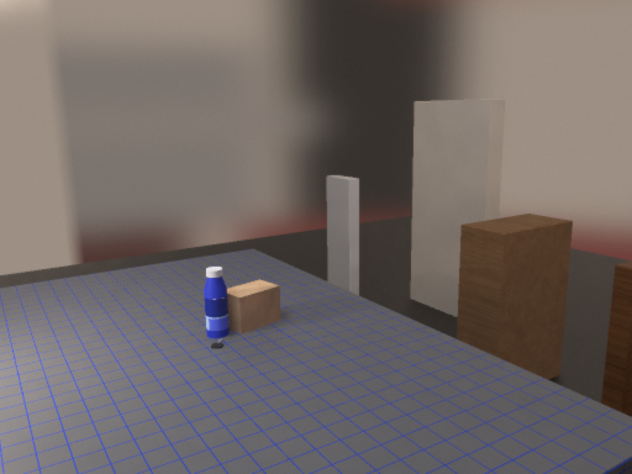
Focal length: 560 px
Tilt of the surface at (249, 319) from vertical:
0 degrees
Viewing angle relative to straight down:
77 degrees
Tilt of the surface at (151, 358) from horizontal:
0 degrees
